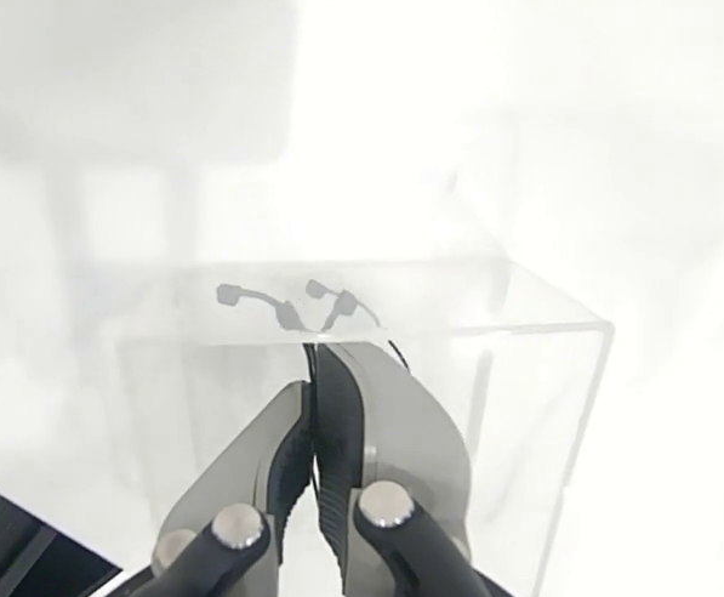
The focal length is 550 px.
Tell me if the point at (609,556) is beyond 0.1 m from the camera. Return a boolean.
true

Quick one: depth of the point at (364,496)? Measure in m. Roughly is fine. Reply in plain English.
The depth of the point at (364,496) is 0.08 m.

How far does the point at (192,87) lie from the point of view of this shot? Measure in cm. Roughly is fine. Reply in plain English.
Along the camera's viewing axis, the point at (192,87) is 12 cm out.

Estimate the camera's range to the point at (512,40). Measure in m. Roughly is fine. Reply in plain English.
Measured from the camera, the point at (512,40) is 0.13 m away.

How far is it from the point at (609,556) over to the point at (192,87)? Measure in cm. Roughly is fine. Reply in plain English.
Straight-line distance, the point at (609,556) to the point at (192,87): 20 cm.

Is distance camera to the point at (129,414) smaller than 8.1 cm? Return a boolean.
false

